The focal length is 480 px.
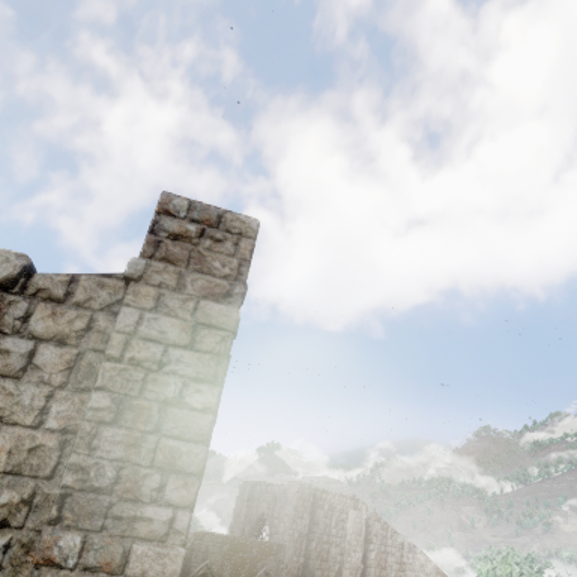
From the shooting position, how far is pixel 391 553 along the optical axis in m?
31.8

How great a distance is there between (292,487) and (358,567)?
7075 millimetres

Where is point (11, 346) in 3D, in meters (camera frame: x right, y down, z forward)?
(-3.01, 0.67, 5.56)

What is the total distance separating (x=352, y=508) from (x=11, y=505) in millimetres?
29411

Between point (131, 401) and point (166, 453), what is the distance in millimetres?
671

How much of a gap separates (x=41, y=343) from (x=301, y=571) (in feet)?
85.7

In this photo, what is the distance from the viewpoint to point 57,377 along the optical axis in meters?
5.49

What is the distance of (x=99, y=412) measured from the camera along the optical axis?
5138 millimetres

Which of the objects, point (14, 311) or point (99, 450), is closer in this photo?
point (99, 450)

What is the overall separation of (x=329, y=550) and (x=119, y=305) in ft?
91.5

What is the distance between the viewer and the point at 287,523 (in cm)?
2709

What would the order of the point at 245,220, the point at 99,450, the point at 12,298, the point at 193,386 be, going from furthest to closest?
the point at 245,220 → the point at 12,298 → the point at 193,386 → the point at 99,450

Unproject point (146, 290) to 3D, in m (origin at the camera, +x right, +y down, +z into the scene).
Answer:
(-1.63, 0.06, 5.83)

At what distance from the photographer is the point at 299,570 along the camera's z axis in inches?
1036

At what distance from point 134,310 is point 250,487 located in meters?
28.5

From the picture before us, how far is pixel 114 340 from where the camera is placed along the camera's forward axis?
217 inches

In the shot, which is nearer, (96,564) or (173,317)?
(96,564)

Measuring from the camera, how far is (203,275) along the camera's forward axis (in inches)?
238

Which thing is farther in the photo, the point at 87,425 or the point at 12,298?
the point at 12,298

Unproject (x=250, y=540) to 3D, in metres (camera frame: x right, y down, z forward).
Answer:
(-1.92, 13.28, 24.65)

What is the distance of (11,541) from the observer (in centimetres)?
474

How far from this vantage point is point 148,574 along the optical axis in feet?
14.9

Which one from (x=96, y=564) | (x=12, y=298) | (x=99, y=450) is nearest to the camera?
(x=96, y=564)
